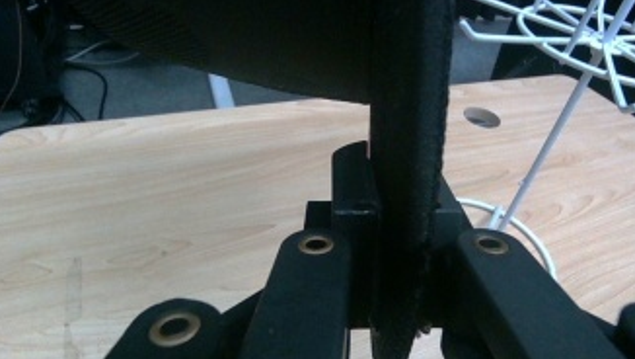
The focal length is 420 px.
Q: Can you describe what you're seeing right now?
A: My black gripper is closed around a dark object above a light wood-grain surface, with a white wire stand on the right and some cables on the floor behind.
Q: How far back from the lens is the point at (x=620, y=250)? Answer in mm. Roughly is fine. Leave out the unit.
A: 392
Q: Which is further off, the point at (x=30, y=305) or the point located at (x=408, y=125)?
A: point at (x=30, y=305)
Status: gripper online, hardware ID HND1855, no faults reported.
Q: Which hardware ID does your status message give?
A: HND1855
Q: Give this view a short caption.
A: A robot gripper holds a black item over a wooden tabletop near a white wire rack.
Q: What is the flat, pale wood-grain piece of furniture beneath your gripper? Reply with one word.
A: Table
